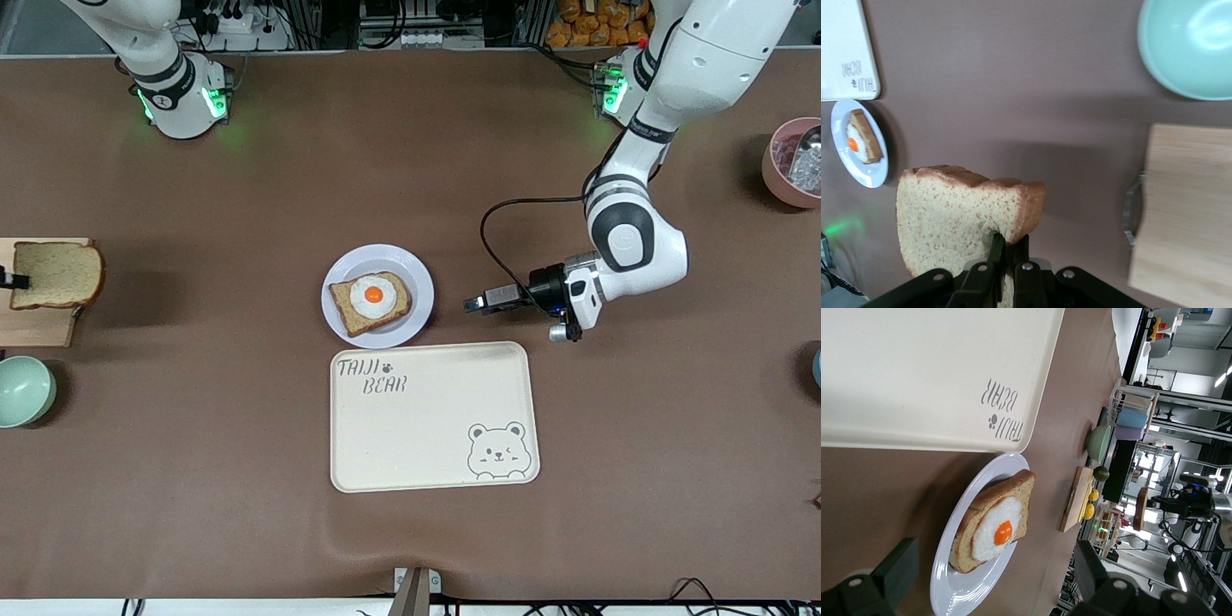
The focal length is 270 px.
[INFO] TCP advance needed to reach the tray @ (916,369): 56 mm
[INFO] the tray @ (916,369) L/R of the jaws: left
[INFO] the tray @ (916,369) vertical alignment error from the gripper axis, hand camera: 125 mm up
